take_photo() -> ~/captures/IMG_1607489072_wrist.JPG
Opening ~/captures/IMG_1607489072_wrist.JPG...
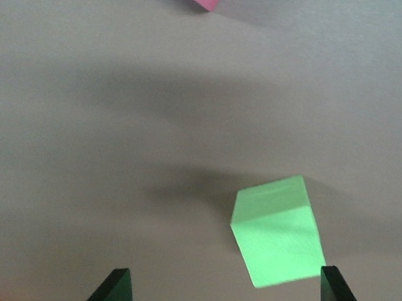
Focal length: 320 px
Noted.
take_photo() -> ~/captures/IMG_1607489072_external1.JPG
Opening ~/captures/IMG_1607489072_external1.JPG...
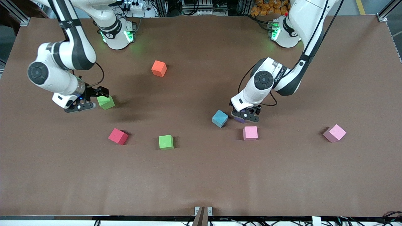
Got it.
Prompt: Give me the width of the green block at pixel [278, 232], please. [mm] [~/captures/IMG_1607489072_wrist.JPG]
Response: 57 mm.

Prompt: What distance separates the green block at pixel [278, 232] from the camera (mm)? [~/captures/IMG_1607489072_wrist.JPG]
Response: 224 mm.

